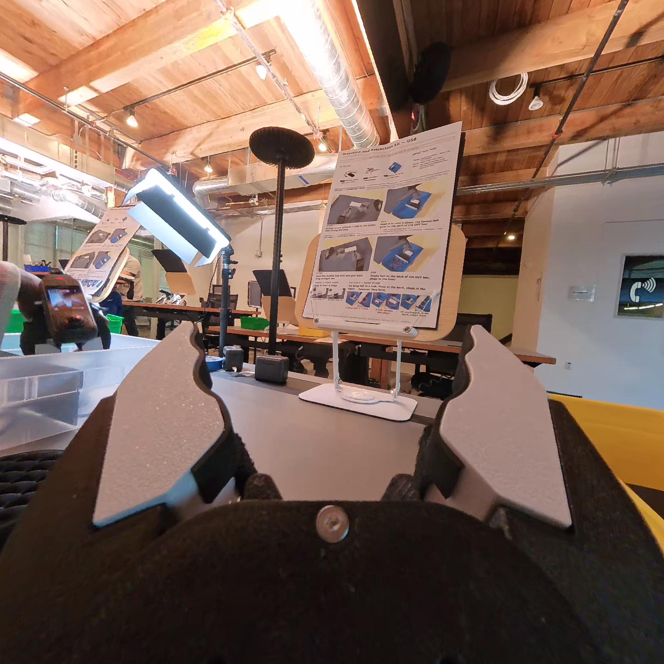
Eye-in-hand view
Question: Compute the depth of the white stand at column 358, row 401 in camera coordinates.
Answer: Looks like 21.9 inches.

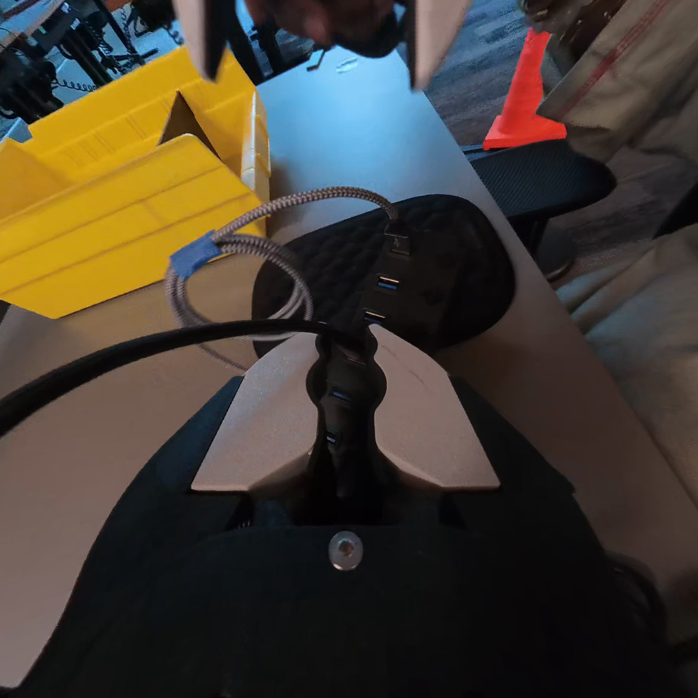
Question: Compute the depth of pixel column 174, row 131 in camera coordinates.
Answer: Looks like 11.4 inches.

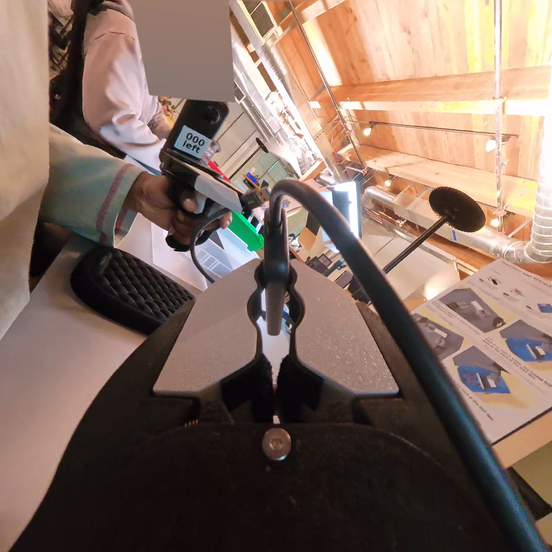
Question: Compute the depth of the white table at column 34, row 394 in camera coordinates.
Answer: Looks like 6.8 inches.

